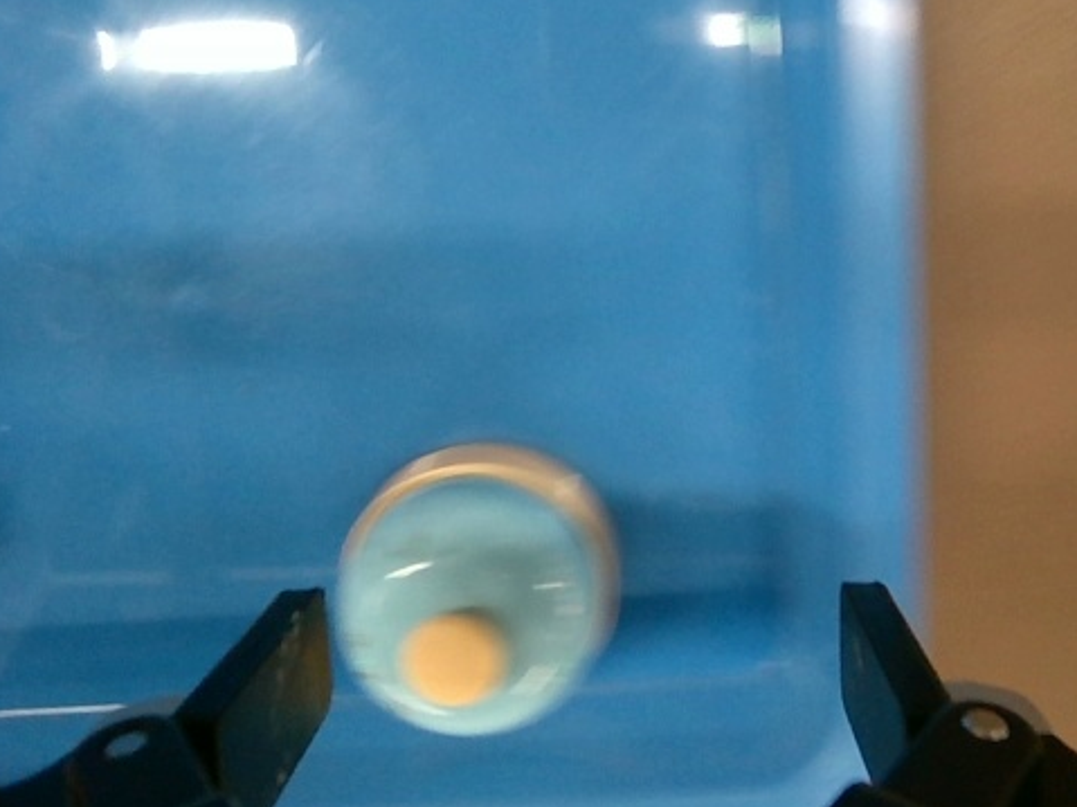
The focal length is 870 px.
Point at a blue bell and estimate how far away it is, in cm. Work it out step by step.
Pixel: (477, 592)
Endpoints: (478, 443), (478, 736)
Apparent span = 736 − 443 = 293 px
True span ≈ 6.4 cm
Distance from the camera = focal length × true span / apparent span = 870 × 6.4 / 293 = 19.0 cm
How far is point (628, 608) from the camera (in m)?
0.223
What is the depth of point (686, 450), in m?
0.216
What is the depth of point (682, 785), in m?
0.203
